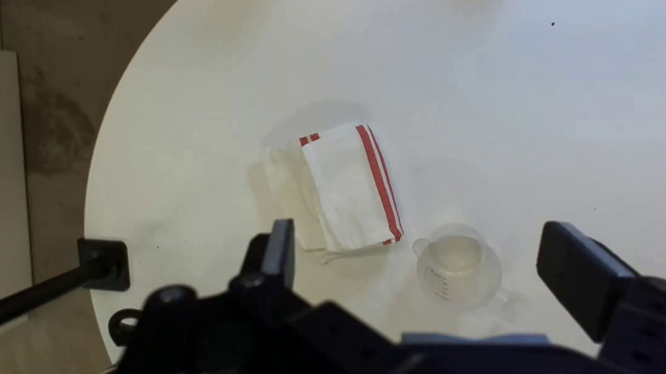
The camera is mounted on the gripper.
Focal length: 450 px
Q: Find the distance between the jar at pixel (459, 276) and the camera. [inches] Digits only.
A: 21.8
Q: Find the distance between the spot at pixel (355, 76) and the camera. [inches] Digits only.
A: 21.5
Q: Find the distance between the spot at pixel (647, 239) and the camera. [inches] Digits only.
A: 19.5
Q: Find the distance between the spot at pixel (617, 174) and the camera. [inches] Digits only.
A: 19.3
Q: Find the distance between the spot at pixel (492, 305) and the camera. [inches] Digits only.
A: 21.6
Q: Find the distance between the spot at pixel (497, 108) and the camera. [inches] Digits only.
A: 20.1
